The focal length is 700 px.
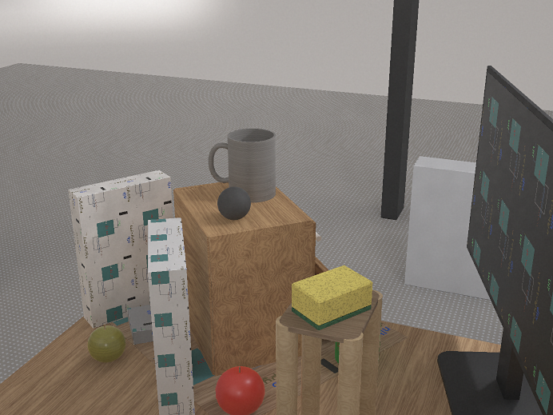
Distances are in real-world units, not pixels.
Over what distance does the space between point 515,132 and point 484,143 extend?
189 mm

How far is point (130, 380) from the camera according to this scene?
1.223 meters

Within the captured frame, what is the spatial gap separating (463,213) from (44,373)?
1.785 m

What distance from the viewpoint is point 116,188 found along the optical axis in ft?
4.288

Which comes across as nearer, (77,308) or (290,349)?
(290,349)

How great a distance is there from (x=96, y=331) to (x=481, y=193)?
74.6cm

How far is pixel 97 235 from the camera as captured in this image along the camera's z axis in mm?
1313

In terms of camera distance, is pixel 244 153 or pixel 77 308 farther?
pixel 77 308

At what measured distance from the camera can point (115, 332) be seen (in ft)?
4.128

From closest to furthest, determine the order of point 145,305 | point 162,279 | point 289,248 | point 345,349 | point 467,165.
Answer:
point 345,349
point 162,279
point 289,248
point 145,305
point 467,165

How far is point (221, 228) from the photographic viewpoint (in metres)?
1.161

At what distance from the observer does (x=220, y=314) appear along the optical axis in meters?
1.189

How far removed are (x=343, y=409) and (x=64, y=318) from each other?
1.939 m

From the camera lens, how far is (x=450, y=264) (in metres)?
2.708

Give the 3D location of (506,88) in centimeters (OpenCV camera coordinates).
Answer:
(37.5, -19.4, 114.0)

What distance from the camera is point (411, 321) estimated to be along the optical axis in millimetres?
2563

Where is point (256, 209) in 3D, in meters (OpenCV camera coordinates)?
(-0.036, 0.003, 1.236)
